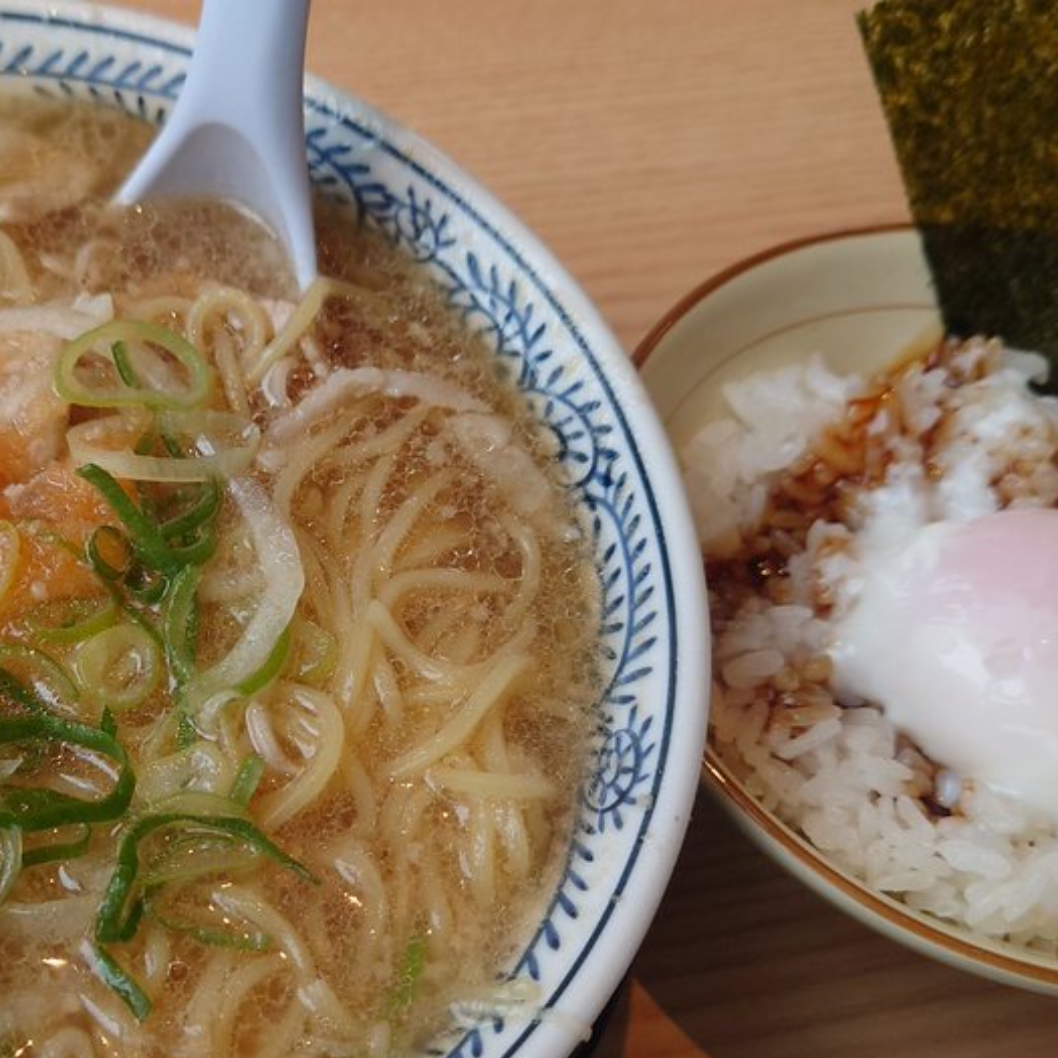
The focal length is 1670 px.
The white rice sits 0.227 m from the camera.
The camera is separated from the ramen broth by 0.194 m.
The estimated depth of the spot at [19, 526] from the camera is 0.206 m.
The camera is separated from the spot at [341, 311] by 0.237 m.
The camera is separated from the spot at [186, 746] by 0.198 m.
